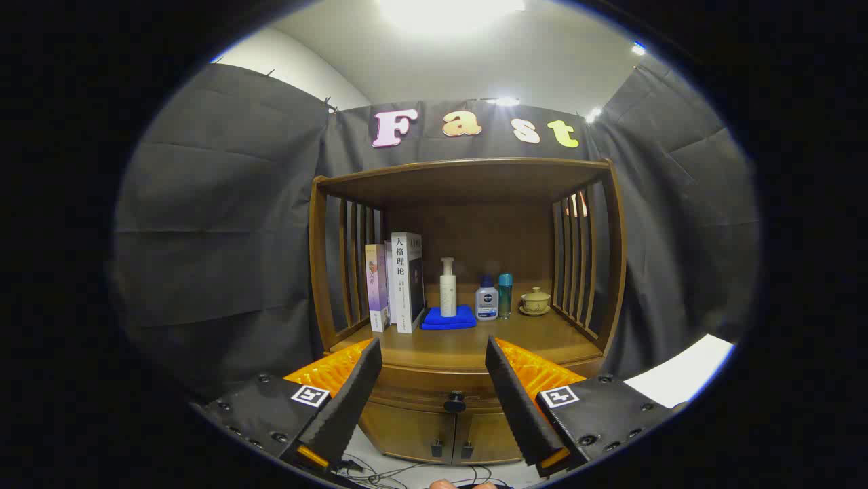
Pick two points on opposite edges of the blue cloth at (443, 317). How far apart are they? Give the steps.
True size ≈ 12.1 cm
Edges: (424, 319), (473, 315)
Size in pixels = sqrt((473 - 424)^2 + (319 - 315)^2) = 49 px
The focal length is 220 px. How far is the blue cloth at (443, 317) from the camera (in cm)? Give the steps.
Distance from the camera = focal length * true size / size in pixels = 220 * 12.1 / 49 = 54.3 cm
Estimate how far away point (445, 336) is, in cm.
46.8
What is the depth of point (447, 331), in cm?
49.5
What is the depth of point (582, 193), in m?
0.427
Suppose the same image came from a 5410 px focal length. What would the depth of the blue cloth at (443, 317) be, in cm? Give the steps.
Distance from the camera = focal length * true size / size in pixels = 5410 * 12.1 / 49 = 1335.9 cm
